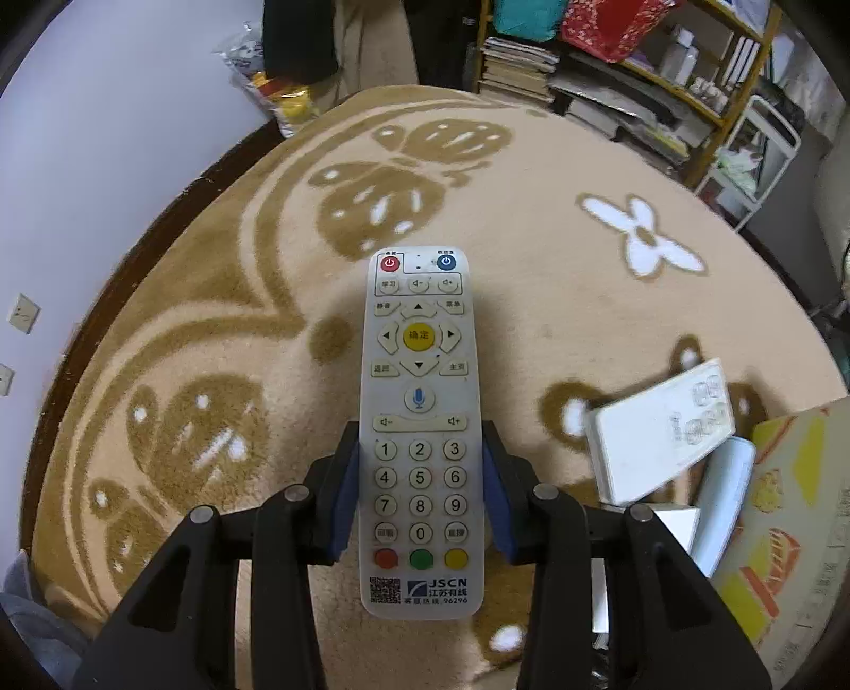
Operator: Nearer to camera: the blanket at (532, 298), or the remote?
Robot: That's the remote.
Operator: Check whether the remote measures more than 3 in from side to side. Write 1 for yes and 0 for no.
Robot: 0
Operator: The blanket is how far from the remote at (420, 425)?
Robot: Around 3.8 in.
